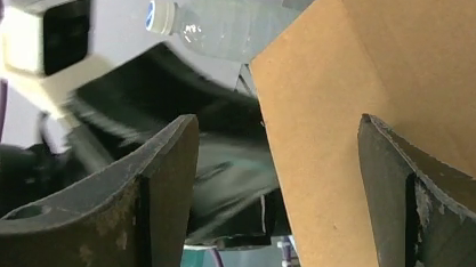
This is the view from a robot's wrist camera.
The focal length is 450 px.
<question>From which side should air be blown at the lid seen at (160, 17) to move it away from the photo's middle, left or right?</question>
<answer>right</answer>
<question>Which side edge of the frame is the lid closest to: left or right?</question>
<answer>left</answer>
